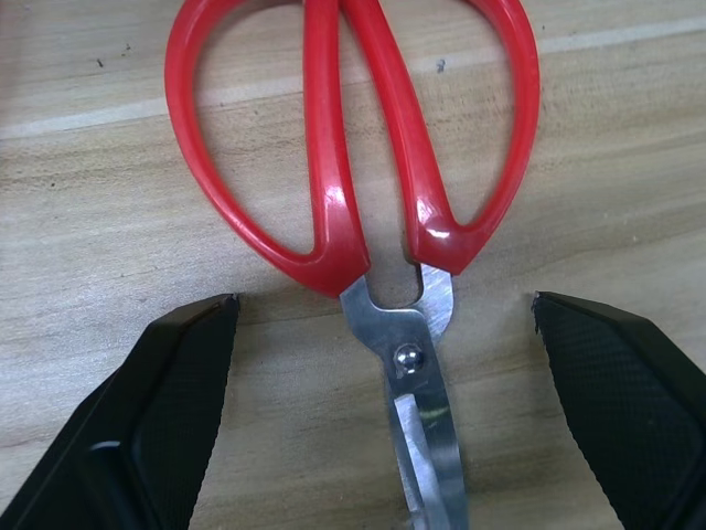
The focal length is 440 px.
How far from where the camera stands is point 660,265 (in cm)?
11.1

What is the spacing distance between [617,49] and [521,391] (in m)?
0.09

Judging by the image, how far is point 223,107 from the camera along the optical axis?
0.349 feet

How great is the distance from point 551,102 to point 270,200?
0.08 metres

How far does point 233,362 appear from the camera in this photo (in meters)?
0.10

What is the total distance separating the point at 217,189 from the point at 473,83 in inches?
2.71

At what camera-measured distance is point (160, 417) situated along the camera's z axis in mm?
64

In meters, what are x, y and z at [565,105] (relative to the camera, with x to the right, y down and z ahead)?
(0.056, -0.042, 0.113)

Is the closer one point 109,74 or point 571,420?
point 571,420

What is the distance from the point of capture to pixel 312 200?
9.7 centimetres

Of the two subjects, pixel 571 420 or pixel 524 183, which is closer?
pixel 571 420

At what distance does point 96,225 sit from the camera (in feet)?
0.34

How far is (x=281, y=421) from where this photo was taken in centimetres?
10.2

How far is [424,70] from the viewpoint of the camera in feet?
0.36

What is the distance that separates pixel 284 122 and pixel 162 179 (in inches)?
1.28

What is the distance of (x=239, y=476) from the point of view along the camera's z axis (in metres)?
0.10

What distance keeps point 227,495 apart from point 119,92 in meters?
0.10

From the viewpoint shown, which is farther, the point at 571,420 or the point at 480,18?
the point at 480,18

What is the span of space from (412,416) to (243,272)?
5.2 cm

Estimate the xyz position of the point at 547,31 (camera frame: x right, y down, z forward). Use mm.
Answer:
(52, -62, 114)

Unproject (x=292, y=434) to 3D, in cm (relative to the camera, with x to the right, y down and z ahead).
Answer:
(-1.4, 3.9, 10.2)
